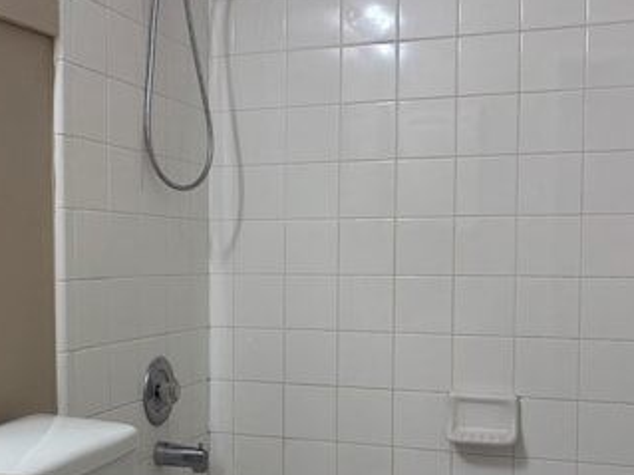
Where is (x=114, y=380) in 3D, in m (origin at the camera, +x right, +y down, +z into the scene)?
(-0.47, 0.33, 1.92)

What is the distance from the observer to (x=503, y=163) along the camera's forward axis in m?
2.25

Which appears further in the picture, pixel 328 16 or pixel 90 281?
pixel 328 16

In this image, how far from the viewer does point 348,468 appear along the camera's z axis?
7.69 ft

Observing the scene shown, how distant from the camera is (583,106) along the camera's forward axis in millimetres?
2203

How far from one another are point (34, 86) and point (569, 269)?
136 centimetres

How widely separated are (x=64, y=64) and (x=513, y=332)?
50.8 inches

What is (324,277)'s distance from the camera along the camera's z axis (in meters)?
2.38

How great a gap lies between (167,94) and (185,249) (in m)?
0.42

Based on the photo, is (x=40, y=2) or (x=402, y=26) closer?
(x=40, y=2)

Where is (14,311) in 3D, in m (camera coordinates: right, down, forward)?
(-0.59, 0.14, 1.61)

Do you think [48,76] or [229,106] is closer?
[48,76]

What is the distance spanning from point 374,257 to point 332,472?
615 millimetres

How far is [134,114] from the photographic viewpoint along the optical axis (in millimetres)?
2044

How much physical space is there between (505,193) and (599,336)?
16.8 inches

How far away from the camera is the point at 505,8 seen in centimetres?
226

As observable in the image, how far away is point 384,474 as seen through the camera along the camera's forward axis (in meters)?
2.32

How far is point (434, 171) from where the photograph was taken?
230cm

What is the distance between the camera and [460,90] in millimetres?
2286

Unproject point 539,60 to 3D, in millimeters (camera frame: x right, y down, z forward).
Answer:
(550, -438, 2236)

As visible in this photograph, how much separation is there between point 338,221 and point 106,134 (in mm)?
732
